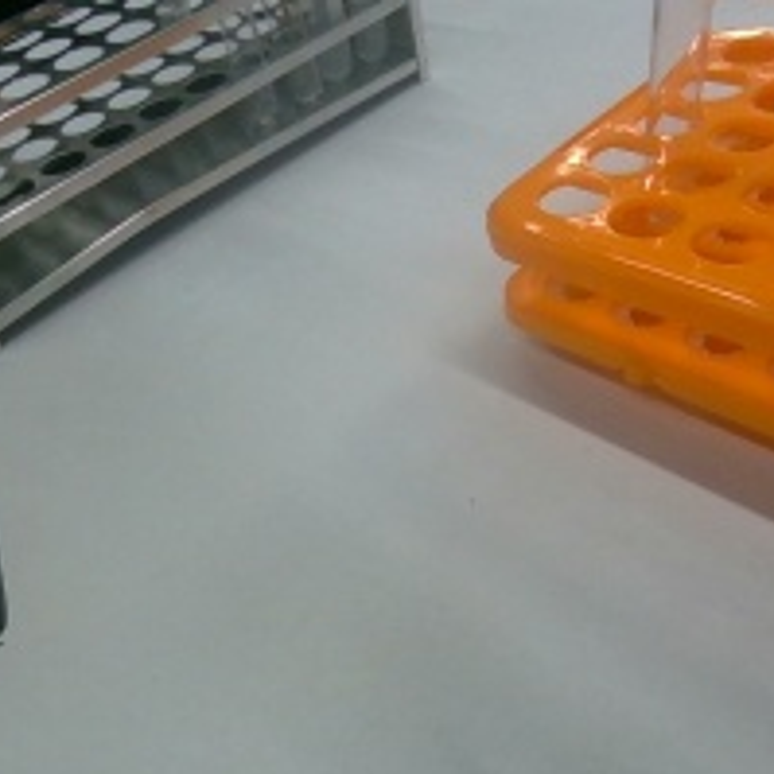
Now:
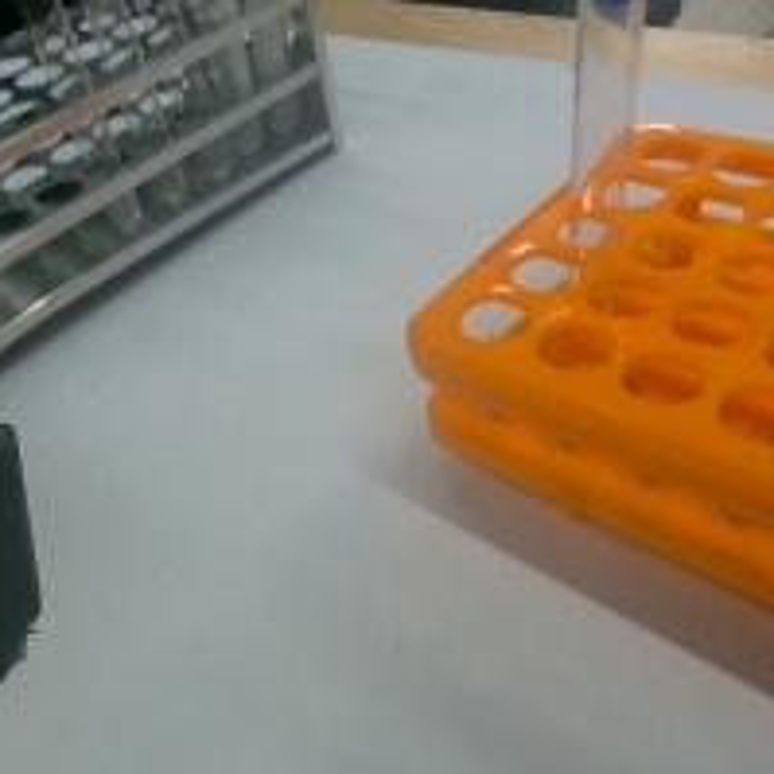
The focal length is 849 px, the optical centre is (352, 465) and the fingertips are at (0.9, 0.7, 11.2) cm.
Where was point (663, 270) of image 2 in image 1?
[738, 153]
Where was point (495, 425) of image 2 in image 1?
[570, 306]
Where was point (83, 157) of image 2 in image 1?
[184, 79]
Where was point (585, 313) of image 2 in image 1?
[661, 191]
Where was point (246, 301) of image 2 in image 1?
[332, 213]
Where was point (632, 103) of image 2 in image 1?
[709, 11]
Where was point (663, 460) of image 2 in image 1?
[731, 318]
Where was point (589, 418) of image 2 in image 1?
[660, 280]
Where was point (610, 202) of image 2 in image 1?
[688, 98]
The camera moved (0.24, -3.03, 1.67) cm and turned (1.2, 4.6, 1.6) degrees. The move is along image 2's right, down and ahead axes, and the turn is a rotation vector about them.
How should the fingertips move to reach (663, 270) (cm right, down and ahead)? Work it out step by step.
In image 1: (738, 153)
Lens distortion: small
Without the rotation = (738, 153) rotated by (-1.2, -4.6, -1.6) degrees = (648, 173)
Shift in y = 173 − 270 = -97 px
Pixels from centre = 173 − 465 = -292 px
Depth = (focal length × move down − pixels from centre × move ahead) ÷ shift = (849 × (-3.03) − (-292) × 1.67) ÷ (-97) = (-2572.47 − (-487.64)) ÷ (-97) = -2084.83 ÷ (-97) = 21.5 cm
Right of the camera = (x − centre x) × depth ÷ focal length = (663 − 352) × 21.5 ÷ 849 = 7.9 cm
Down from the camera = (y − centre y) × depth ÷ focal length = (270 − 465) × 21.5 ÷ 849 = -4.9 cm
From the fingertips = (right, down, depth) − fingertips = (7.9, -4.9, 21.5) − (0.9, 0.7, 11.2) = (7.0, -5.6, 10.3) cm
Between the fingers? no
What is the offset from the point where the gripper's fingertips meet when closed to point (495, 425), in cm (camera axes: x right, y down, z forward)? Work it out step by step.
In image 1: (570, 306)
Lens distortion: small
Without the rotation = (570, 306) rotated by (-1.2, -4.6, -1.6) degrees = (494, 322)
Shift in y = 322 − 425 = -103 px
Pixels from centre = 322 − 465 = -143 px
Depth = (focal length × move down − pixels from centre × move ahead) ÷ shift = (849 × (-3.03) − (-143) × 1.67) ÷ (-103) = (-2572.47 − (-238.81)) ÷ (-103) = -2333.66 ÷ (-103) = 22.7 cm
Right of the camera = (x − centre x) × depth ÷ focal length = (495 − 352) × 22.7 ÷ 849 = 3.8 cm
Down from the camera = (y − centre y) × depth ÷ focal length = (425 − 465) × 22.7 ÷ 849 = -1.1 cm
From the fingertips = (right, down, depth) − fingertips = (3.8, -1.1, 22.7) − (0.9, 0.7, 11.2) = (2.9, -1.8, 11.5) cm
Between the fingers? no
